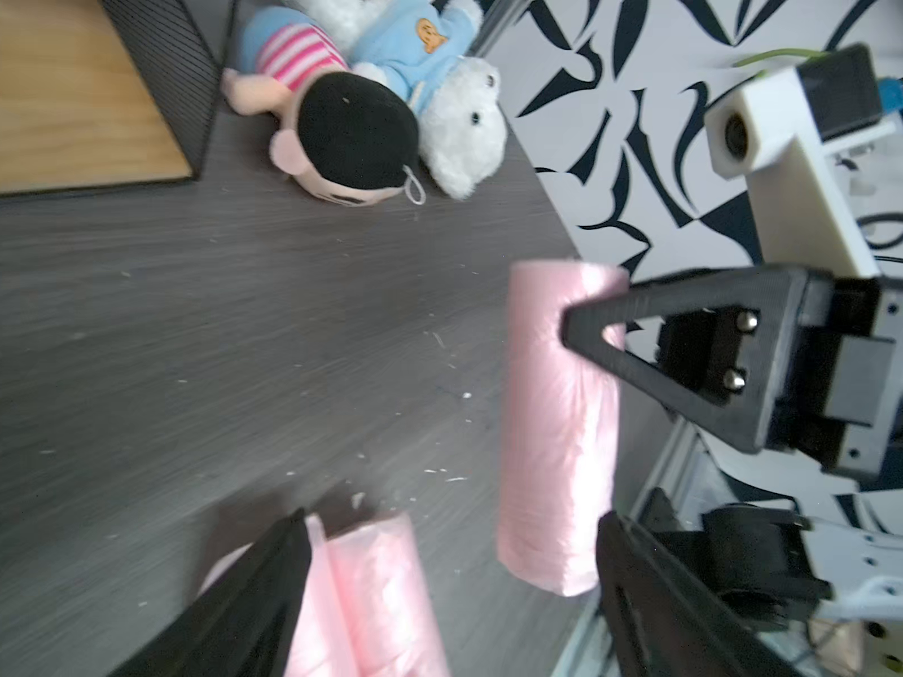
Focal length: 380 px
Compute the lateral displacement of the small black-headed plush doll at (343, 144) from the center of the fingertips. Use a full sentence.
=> To line the gripper up with the small black-headed plush doll, it needs to move 75 millimeters left.
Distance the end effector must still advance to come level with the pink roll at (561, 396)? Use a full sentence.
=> The fingertips would come level with the pink roll at (561, 396) after a forward move of 74 millimeters.
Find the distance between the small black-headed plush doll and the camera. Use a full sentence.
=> In this image, the depth of the small black-headed plush doll is roughly 276 millimeters.
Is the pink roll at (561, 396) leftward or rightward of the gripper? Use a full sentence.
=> To center on the pink roll at (561, 396), the arm must translate right.
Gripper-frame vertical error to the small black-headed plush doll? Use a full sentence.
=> Looking through the wrist camera, the vertical separation between the gripper's forward line and the small black-headed plush doll is 74 millimeters up.
